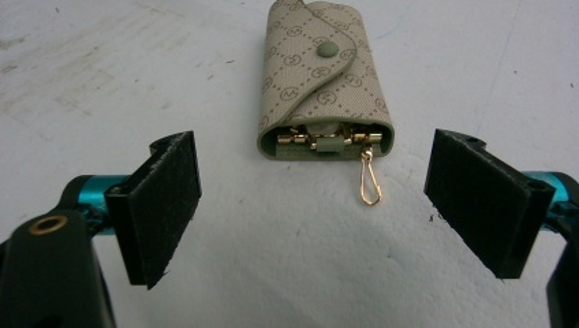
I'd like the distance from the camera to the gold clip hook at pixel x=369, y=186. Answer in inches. 5 in or so.
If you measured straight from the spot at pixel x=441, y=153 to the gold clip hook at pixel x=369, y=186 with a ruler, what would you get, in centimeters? It comes to 4 cm.
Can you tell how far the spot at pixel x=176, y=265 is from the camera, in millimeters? Close to 114 mm.
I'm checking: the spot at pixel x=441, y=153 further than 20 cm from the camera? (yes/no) No.
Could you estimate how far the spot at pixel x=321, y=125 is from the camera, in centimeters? I'd estimate 13 cm.
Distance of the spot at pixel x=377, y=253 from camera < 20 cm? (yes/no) Yes.
